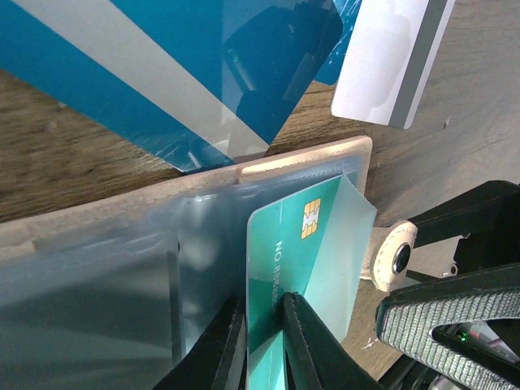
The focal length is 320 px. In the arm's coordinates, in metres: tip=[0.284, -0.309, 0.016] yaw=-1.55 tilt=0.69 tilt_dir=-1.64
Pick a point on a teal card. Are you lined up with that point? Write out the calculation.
Teal card: at (307, 239)
Going straight down, the gripper lands at: (265, 313)
Offset right in the picture ≈ 0.017 m
Offset up in the picture ≈ 0.019 m
Picture right, in the arm's axes = (cos(yaw), sin(yaw)) = (cos(-1.55), sin(-1.55)) = (0.021, -1.000)
Picture up, in the arm's axes = (-sin(yaw), cos(yaw)) = (1.000, 0.021)
Move = offset right × picture right + offset up × picture up = 0.017 × (0.021, -1.000) + 0.019 × (1.000, 0.021) = (0.019, -0.017) m
Target = tip + move = (0.284, -0.309) + (0.019, -0.017) = (0.303, -0.326) m
Distance to move = √(0.019² + (-0.017)²) = 0.025 m
Lined up (within 0.02 m)? 0.025 ≥ 0.02, so no
